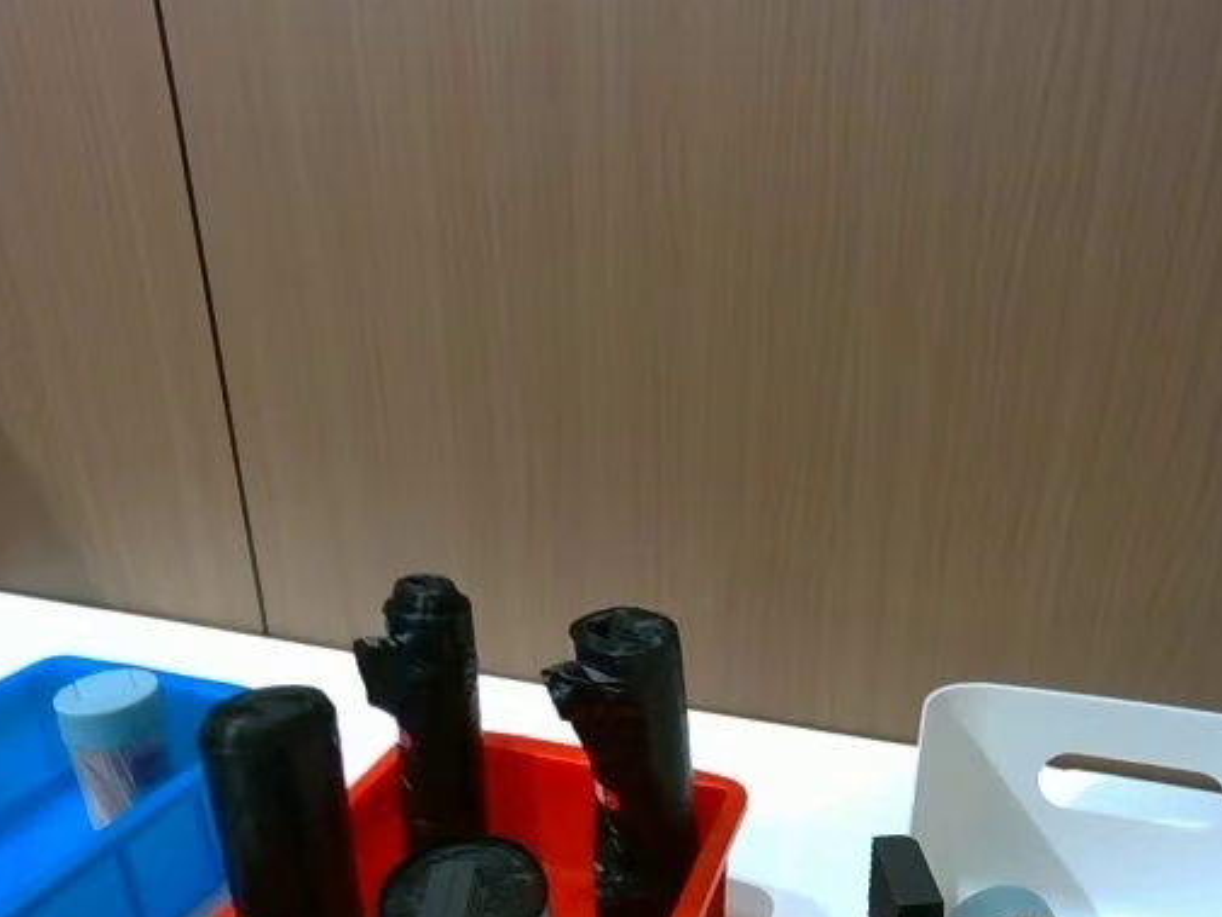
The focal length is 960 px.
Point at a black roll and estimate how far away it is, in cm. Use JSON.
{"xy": [267, 741], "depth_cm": 31.1}
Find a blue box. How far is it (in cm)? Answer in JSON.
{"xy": [20, 906], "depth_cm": 36.4}
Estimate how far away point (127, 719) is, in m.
0.48
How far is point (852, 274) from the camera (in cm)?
52.0
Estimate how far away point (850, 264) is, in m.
0.52
